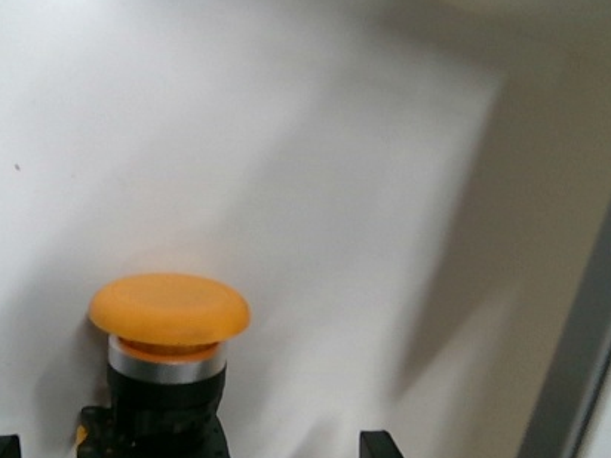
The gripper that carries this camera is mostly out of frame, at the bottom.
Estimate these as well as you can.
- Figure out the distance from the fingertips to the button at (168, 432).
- 46mm
